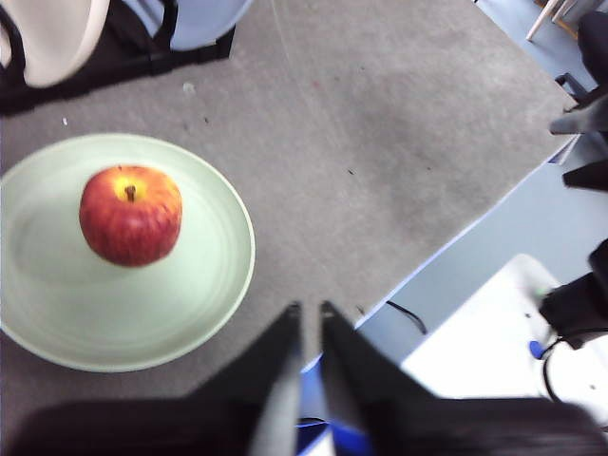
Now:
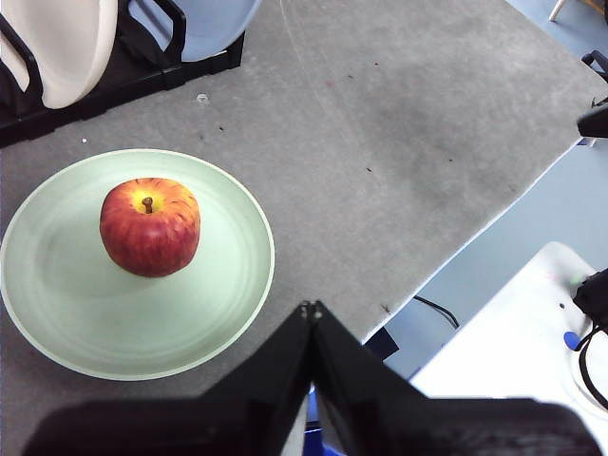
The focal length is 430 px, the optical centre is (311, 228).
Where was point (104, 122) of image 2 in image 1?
[86, 104]
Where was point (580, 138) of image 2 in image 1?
[552, 155]
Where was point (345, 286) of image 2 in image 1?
[322, 286]
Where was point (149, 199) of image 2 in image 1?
[132, 188]
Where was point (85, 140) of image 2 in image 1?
[65, 121]
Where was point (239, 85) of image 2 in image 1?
[227, 77]
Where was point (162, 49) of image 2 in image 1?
[151, 35]
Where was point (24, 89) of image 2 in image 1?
[5, 65]
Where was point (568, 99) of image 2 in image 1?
[542, 117]
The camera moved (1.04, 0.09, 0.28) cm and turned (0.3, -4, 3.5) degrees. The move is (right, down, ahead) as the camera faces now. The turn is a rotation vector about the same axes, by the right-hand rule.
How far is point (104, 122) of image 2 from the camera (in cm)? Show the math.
Same point in image 1: (86, 104)
Lens distortion: small
Corrected for the turn = (86, 104) rotated by (-0.3, 4, -3.5) degrees = (116, 123)
Shift in x = 116 - 104 = 12 px
Pixels from centre = 116 - 311 = -195 px
Depth = (focal length * move right - pixels from centre * move ahead) / shift = (430 * 1.04 - (-195) * 0.28) / 12 = (447.2 - (-54.6)) / 12 = 501.8 / 12 = 41.8 cm
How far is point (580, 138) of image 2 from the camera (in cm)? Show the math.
Same point in image 1: (552, 155)
Lens distortion: small
Corrected for the turn = (552, 155) rotated by (-0.3, 4, -3.5) degrees = (588, 138)
Shift in x = 588 - 580 = 8 px, too small to triangulate
Depth by eye ~ 61.8 cm
